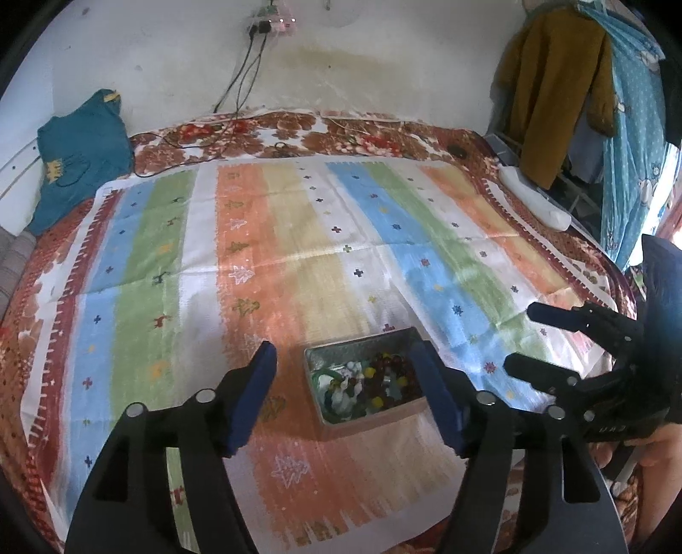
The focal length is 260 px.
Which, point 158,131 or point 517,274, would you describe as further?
point 158,131

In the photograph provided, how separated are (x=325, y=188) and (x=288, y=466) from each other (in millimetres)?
588

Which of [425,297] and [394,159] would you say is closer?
[425,297]

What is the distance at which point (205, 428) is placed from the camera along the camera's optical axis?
2.42 inches

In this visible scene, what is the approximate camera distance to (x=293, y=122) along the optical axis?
32.86 inches

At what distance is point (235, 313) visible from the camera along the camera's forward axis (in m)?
0.352

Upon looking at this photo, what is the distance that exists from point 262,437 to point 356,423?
0.112 metres

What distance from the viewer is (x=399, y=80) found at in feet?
2.874

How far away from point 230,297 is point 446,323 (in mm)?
344

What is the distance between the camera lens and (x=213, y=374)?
281 mm

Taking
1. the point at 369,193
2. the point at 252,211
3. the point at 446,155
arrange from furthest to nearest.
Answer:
the point at 446,155 → the point at 369,193 → the point at 252,211

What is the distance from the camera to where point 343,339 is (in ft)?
1.180

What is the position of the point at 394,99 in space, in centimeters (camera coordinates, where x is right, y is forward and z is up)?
(21.5, 94.2, 80.7)

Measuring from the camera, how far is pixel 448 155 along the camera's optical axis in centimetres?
96.5

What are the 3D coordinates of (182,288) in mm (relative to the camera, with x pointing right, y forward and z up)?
(-257, 356, -11)

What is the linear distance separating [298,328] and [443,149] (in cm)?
102.1

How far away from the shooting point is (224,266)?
40.5 centimetres
